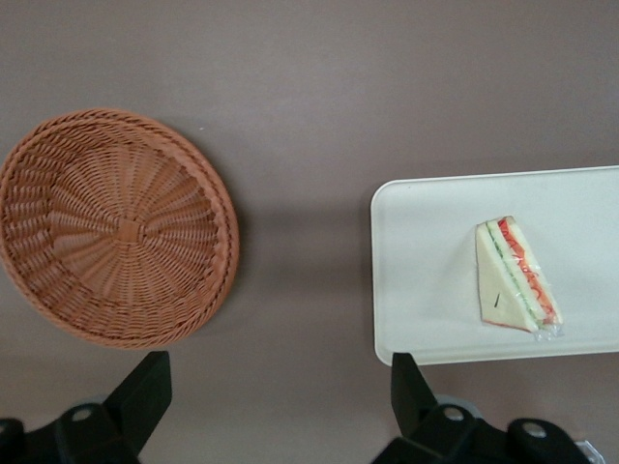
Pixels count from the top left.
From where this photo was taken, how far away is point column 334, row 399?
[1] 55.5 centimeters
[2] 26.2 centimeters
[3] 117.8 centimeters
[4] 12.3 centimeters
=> 1
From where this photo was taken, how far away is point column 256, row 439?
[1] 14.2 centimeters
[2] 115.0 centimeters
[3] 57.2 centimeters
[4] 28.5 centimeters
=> 3
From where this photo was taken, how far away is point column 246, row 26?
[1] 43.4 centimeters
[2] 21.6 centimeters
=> 1
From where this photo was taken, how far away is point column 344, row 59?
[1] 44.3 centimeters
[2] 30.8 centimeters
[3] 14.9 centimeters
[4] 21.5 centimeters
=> 1
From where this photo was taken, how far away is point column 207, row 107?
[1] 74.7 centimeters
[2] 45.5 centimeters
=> 2
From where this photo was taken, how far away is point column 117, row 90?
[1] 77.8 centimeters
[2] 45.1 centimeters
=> 2
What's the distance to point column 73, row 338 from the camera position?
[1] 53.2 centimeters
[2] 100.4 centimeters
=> 1
